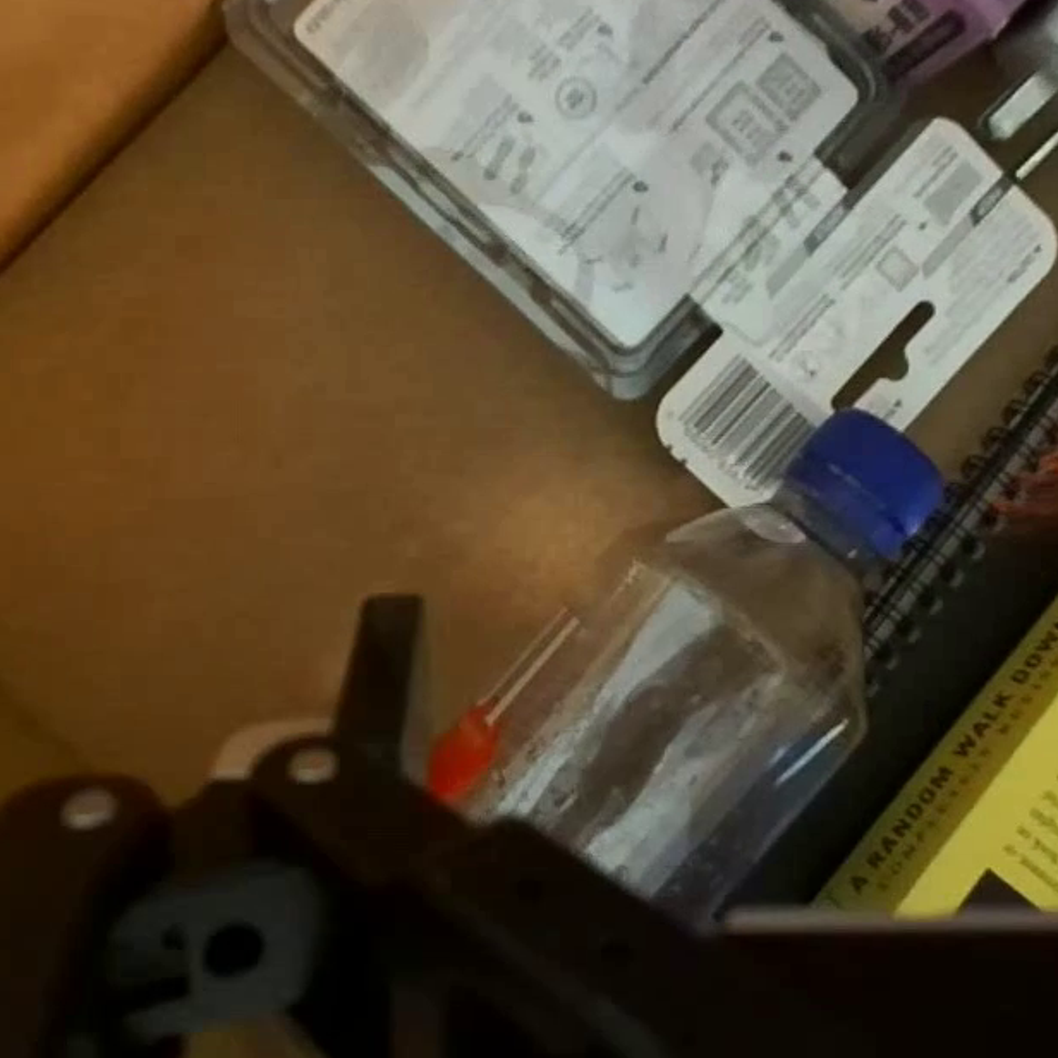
Jaw opening for the blue cap?
Answer:
0.029 m.
Give the depth of the blue cap relative to the camera.
Answer:
0.260 m.
